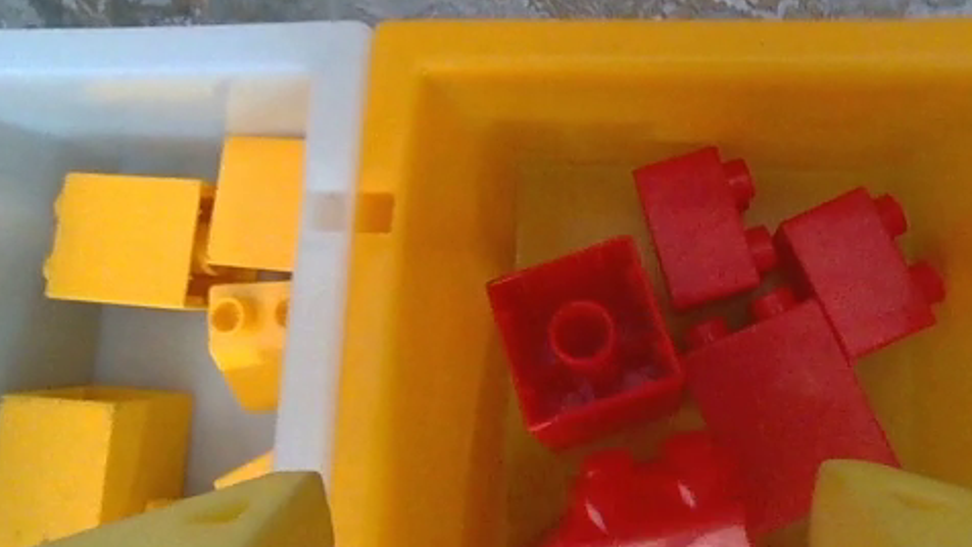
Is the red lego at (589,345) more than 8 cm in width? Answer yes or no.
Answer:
No.
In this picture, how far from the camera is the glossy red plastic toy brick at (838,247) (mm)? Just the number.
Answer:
166
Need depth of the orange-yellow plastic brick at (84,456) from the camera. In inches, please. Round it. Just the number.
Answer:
7
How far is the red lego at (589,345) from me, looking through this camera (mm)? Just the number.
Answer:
172
